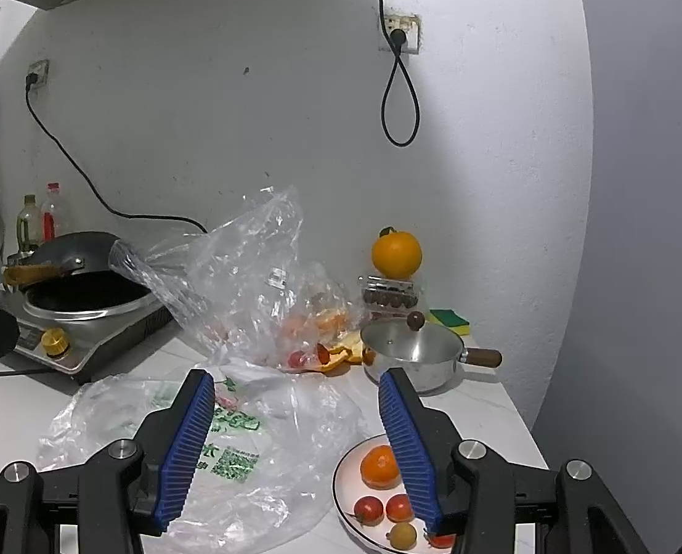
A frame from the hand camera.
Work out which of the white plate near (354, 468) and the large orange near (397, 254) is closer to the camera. The white plate is closest.
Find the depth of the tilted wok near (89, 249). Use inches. Close to 23.9 inches.
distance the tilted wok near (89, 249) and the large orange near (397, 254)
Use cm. 58.4 centimeters
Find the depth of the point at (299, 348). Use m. Maybe 0.573 meters.
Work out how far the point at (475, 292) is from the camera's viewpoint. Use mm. Around 839 millimeters.
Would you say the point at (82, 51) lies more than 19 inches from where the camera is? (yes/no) Yes.
